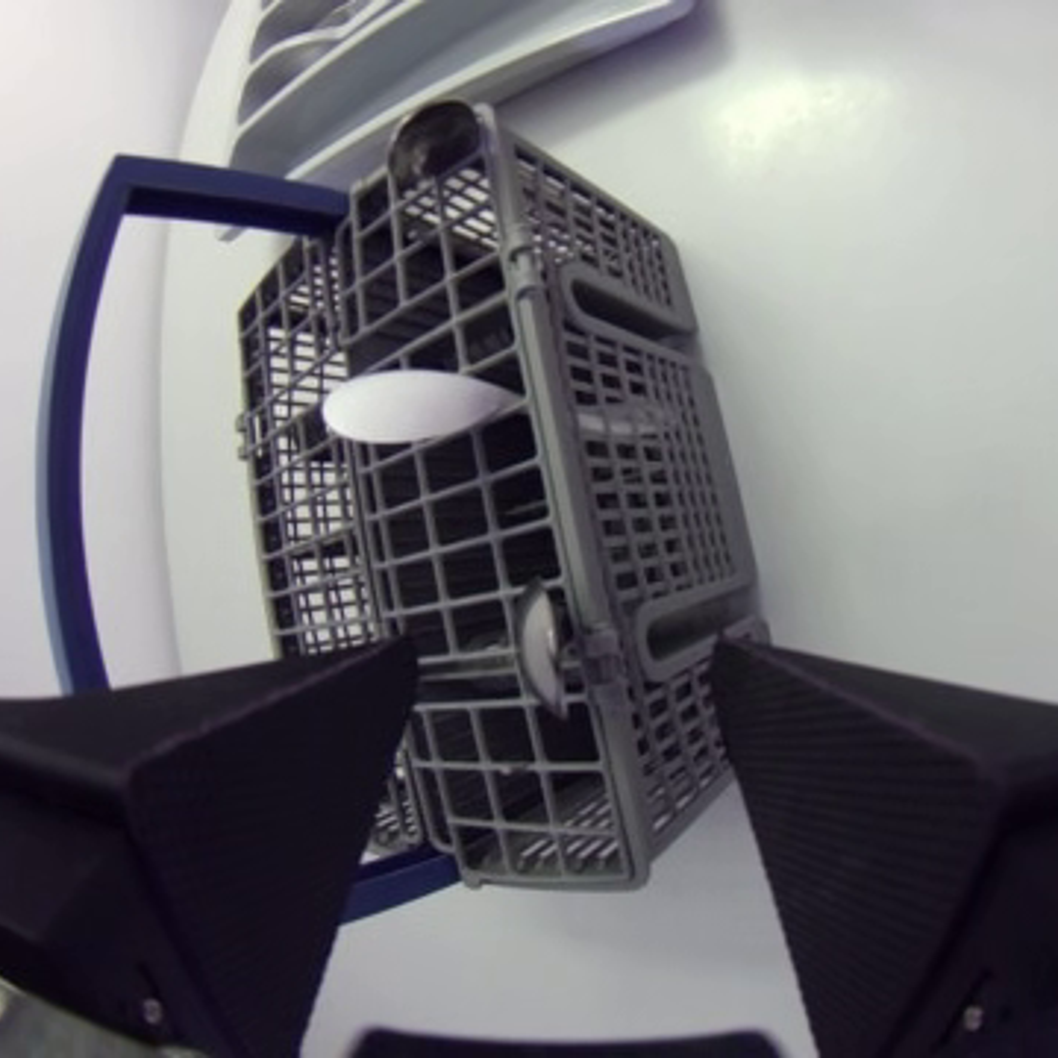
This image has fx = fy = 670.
Is the organizer more than 100 mm wide, edge to edge? Answer: Yes
